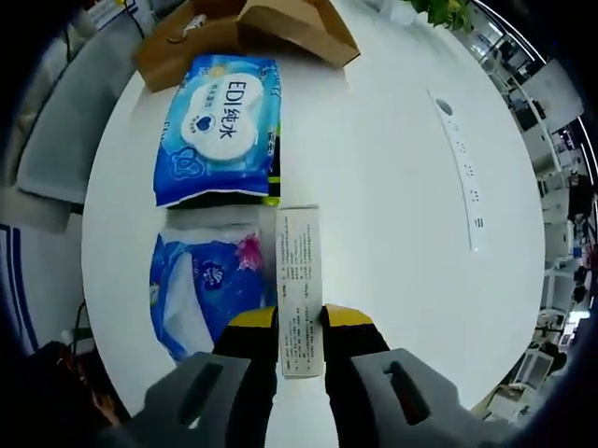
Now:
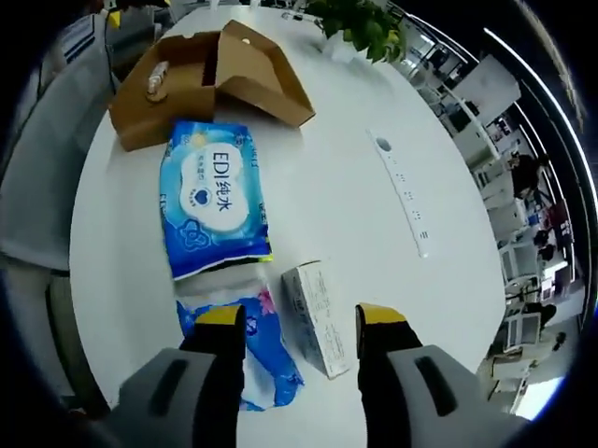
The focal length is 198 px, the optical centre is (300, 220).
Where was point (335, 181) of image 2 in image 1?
[381, 130]
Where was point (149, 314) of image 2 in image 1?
[139, 247]
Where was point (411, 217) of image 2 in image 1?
[468, 196]
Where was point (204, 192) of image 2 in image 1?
[207, 119]
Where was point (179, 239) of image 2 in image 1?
[170, 166]
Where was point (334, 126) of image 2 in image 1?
[387, 75]
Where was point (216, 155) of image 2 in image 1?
[232, 84]
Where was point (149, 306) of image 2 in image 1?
[141, 240]
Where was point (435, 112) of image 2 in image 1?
[503, 105]
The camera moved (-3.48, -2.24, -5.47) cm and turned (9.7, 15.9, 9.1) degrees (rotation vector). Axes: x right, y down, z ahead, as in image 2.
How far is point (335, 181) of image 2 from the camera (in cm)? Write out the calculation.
Match in image 1: (381, 130)
Lens distortion: too large to triangulate
Estimated depth ≈ 29.9 cm
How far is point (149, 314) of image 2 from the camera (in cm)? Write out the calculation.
Match in image 1: (139, 247)
Lens distortion: too large to triangulate
Estimated depth ≈ 15.5 cm
